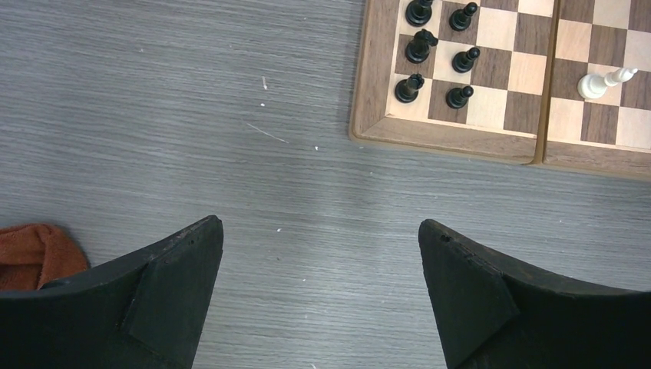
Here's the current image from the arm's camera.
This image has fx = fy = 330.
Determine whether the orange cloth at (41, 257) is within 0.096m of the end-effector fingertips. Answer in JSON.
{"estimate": false}
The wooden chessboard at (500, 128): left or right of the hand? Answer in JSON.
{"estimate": "right"}
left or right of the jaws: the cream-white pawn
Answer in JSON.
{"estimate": "right"}
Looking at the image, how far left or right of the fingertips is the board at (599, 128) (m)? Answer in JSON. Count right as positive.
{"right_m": 0.218}
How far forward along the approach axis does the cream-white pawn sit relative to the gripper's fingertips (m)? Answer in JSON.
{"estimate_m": 0.136}
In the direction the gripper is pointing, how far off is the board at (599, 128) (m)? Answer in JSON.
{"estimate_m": 0.117}
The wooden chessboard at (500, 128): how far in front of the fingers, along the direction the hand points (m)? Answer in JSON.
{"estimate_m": 0.114}
